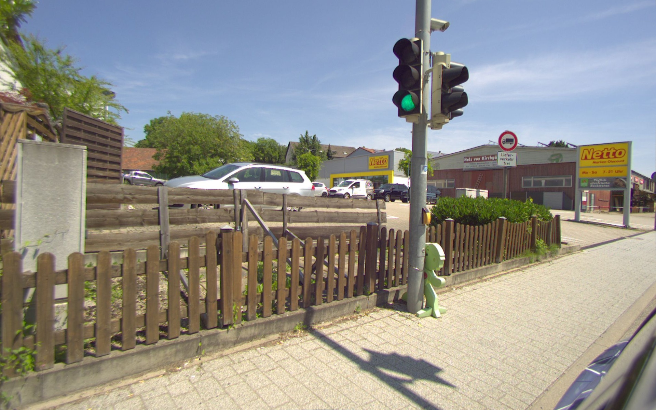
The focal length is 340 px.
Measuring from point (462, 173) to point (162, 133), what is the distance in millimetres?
55453

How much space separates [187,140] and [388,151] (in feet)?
127

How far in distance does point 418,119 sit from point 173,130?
67582 mm

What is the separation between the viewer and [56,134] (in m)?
5.81

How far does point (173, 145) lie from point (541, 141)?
2310 inches

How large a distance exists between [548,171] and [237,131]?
186ft

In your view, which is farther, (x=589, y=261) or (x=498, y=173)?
(x=498, y=173)

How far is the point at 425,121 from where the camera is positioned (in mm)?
4006

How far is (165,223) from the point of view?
176 inches

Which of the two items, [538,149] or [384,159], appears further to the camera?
[384,159]

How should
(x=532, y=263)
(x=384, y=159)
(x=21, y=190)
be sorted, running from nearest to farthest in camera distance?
1. (x=21, y=190)
2. (x=532, y=263)
3. (x=384, y=159)

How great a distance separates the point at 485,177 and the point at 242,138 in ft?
155

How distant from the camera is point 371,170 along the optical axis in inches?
2020

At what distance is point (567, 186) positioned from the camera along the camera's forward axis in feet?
124

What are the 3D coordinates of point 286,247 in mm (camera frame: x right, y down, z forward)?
(-605, 732, 5596)

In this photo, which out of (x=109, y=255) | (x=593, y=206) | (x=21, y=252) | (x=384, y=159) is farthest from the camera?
(x=384, y=159)

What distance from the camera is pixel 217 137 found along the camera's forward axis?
70.3 meters

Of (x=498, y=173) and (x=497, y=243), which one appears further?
(x=498, y=173)

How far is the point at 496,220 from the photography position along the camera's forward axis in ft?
20.3

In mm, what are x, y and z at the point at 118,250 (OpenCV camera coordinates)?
(-2502, 583, 4140)

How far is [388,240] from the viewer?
13.8 feet

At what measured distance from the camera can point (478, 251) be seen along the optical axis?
7021 millimetres

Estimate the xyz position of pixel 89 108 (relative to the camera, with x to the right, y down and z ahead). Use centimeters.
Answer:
(-895, -339, 1294)
